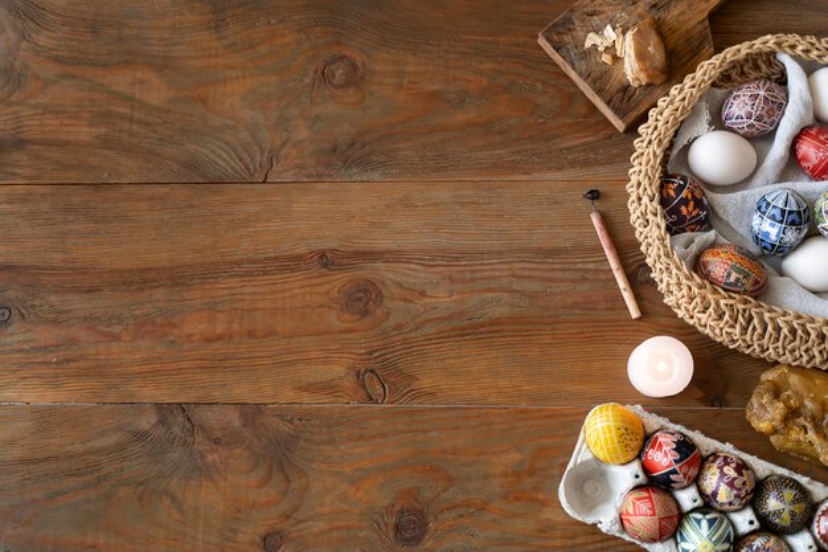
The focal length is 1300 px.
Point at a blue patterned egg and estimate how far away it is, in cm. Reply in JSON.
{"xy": [781, 221], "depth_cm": 104.2}
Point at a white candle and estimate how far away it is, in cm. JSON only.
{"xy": [660, 367], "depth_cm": 106.4}
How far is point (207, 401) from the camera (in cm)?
111.6
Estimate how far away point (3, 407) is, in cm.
112.3
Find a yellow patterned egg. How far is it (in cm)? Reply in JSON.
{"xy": [614, 433], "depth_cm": 102.4}
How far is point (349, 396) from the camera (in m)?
1.112
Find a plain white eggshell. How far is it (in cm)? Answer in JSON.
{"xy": [721, 158], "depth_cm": 106.8}
